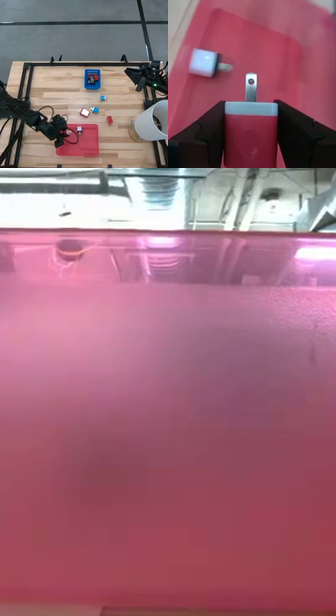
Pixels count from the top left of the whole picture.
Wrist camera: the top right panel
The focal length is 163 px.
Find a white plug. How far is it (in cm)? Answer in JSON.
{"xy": [204, 63], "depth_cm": 19.3}
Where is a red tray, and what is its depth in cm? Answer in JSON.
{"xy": [300, 63], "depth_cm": 27.3}
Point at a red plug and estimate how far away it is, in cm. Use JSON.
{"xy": [251, 133], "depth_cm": 8.4}
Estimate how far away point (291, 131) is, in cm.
7.6
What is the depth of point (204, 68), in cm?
19.2
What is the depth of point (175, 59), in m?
0.214
